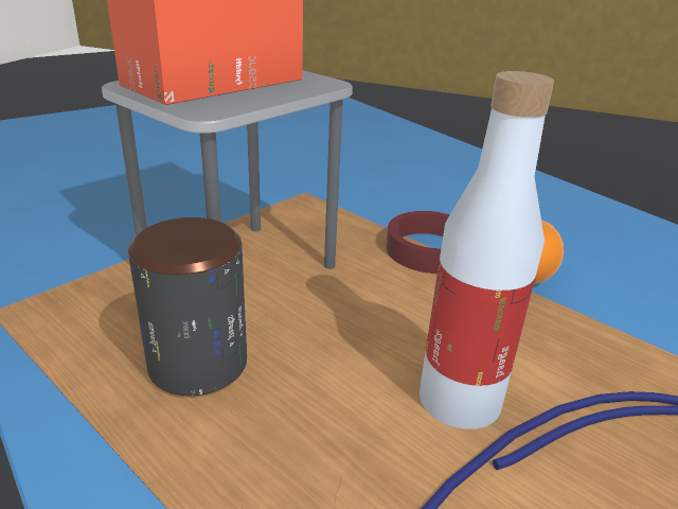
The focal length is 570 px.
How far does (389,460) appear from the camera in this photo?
1.214 feet

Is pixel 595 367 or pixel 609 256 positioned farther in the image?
pixel 609 256

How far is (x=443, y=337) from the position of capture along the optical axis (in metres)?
0.372

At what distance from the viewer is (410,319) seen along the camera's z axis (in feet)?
1.650

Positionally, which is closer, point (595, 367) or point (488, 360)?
point (488, 360)

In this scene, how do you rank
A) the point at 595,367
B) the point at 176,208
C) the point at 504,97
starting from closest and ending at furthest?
the point at 504,97
the point at 595,367
the point at 176,208

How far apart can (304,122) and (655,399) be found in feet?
2.328

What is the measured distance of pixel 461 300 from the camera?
0.350 meters

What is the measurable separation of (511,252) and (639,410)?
0.599 feet

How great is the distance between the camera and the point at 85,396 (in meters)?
0.407

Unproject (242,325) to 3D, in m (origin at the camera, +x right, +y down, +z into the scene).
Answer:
(-0.069, 0.051, 0.412)

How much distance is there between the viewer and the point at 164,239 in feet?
1.260

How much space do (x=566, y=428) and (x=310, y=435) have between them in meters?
0.174

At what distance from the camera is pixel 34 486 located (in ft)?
1.127

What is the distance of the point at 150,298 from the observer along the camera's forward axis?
36.9 cm

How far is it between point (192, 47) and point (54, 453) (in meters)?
0.288

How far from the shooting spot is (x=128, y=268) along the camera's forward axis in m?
0.554

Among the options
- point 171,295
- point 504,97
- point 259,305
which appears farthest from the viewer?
point 259,305

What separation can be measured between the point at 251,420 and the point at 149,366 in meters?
0.083

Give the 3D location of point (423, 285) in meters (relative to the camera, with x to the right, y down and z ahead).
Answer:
(0.081, 0.030, 0.551)

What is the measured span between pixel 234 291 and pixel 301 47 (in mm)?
222

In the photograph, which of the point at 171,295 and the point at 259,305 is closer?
the point at 171,295

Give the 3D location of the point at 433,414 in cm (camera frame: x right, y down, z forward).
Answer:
(6.7, 11.2, 40.4)
